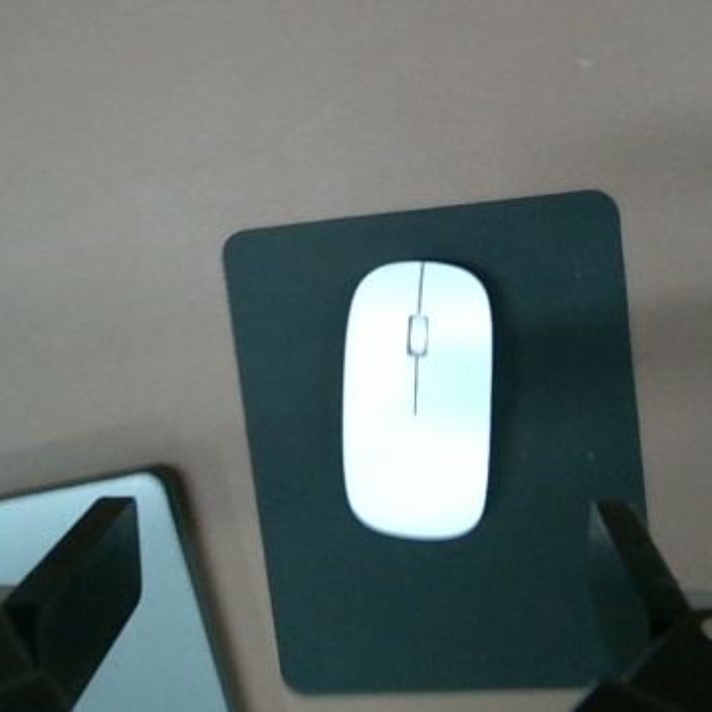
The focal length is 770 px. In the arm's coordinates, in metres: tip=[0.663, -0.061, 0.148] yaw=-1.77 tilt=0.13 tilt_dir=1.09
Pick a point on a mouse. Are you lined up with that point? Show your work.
Mouse: at (417, 397)
Going straight down, the gripper lands at: (430, 394)
Offset right in the picture: about -0.006 m
Offset up in the picture: about -0.001 m
Picture right, in the arm's axes = (cos(yaw), sin(yaw)) = (cos(-1.77), sin(-1.77)) = (-0.198, -0.980)
Picture up, in the arm's axes = (-sin(yaw), cos(yaw)) = (0.980, -0.198)
Move = offset right * picture right + offset up * picture up = -0.006 * (-0.198, -0.980) + (-0.001) * (0.980, -0.198) = (0.000, 0.006) m
Target = tip + move = (0.663, -0.061) + (0.000, 0.006) = (0.663, -0.055) m
Length of the move = sqrt(0.000^2 + 0.006^2) = 0.006 m
Lined up (within 0.02 m)? 0.006 < 0.02, so yes
